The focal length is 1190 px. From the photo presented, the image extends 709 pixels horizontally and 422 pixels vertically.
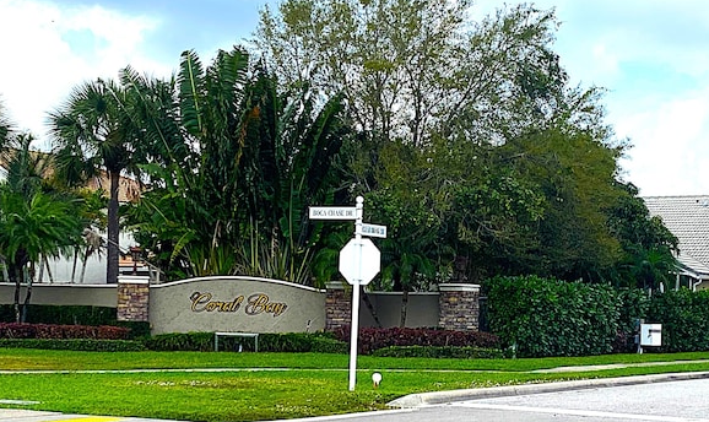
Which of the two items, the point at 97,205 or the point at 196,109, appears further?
the point at 97,205

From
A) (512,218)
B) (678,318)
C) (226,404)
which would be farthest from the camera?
(678,318)

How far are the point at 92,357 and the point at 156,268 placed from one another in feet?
25.5

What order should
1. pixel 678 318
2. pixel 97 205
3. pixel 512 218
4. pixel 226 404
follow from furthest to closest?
pixel 97 205, pixel 678 318, pixel 512 218, pixel 226 404

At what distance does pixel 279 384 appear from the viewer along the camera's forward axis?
2065 centimetres

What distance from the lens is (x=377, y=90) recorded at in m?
34.2

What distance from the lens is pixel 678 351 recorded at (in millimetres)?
41017

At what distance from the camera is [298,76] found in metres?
35.5

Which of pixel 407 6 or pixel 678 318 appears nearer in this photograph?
pixel 407 6

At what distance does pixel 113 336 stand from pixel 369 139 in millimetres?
9166

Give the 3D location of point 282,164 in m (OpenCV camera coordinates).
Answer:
(-2.07, -1.33, 34.48)

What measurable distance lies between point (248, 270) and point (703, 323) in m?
17.2

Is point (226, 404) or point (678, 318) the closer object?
point (226, 404)

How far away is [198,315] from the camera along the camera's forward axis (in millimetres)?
33197

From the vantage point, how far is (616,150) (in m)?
37.5

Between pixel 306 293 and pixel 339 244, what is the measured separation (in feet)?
5.91

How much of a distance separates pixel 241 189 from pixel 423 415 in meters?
18.0

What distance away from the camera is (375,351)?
31671 mm

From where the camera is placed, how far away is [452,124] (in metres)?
33.8

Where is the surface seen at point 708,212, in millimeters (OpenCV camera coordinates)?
(18152, 94, 61172)

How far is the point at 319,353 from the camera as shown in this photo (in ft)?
102

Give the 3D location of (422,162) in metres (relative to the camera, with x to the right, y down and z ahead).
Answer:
(1.89, -1.34, 33.11)

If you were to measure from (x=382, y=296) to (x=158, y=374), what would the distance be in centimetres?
1294
